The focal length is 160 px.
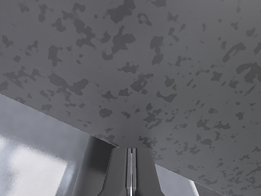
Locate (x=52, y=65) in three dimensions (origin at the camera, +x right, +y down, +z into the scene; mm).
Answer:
(-36, -15, 76)

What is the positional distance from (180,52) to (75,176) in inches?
17.62

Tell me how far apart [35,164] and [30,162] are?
0.01 m

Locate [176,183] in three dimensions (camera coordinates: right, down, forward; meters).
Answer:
(0.180, 0.338, 0.631)

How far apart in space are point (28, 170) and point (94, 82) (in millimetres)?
403

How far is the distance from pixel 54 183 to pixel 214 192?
1785 mm

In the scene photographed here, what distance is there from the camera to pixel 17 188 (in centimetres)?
33.3

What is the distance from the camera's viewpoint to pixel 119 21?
68 millimetres

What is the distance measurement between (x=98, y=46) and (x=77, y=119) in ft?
0.14

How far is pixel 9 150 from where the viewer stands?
38.2cm

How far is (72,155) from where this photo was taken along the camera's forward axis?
46.8cm

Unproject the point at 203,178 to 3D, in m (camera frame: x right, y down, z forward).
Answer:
(0.053, 0.058, 0.116)

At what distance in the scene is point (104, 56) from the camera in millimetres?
75

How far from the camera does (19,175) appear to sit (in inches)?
13.92

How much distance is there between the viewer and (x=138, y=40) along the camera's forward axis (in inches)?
2.82

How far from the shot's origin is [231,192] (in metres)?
0.12

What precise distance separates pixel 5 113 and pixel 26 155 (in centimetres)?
15.0

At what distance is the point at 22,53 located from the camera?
7.3 centimetres
